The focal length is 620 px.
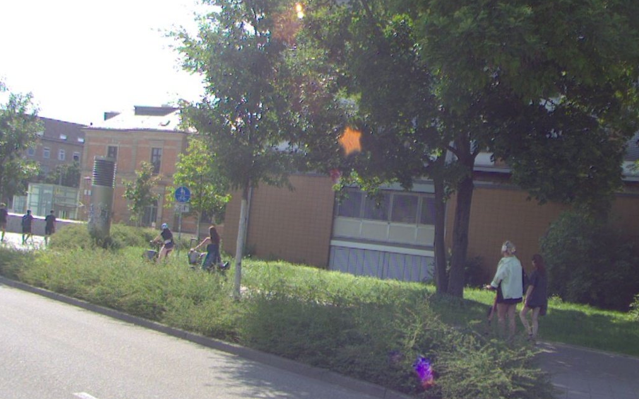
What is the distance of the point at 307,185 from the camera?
31.9m

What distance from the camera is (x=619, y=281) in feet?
73.5

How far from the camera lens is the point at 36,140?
1827cm

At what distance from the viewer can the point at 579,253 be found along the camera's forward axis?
23.3 metres

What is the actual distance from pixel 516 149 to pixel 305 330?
639cm

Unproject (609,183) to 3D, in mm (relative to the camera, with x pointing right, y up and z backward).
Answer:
(5598, 310, -11757)

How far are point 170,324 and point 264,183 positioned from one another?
282 cm

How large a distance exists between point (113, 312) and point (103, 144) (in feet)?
198

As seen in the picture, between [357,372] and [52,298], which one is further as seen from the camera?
[52,298]

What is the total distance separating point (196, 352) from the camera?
345 inches

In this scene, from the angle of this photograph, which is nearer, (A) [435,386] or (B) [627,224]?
(A) [435,386]

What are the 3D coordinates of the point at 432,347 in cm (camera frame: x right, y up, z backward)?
(137, -172, -731)

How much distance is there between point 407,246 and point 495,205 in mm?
4542

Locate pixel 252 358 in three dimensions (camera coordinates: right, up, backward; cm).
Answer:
(-95, -216, -870)

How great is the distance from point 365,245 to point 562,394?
23359mm

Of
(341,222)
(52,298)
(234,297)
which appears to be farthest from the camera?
(341,222)

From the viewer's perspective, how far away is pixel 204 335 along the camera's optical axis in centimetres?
974

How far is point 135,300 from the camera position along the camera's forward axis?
438 inches

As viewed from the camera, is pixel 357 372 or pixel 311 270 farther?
pixel 311 270

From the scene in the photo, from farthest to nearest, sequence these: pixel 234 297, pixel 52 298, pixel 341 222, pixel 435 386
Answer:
pixel 341 222 > pixel 52 298 > pixel 234 297 > pixel 435 386

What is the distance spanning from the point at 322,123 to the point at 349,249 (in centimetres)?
2099

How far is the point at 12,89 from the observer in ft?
62.5

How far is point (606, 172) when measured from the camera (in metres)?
11.7
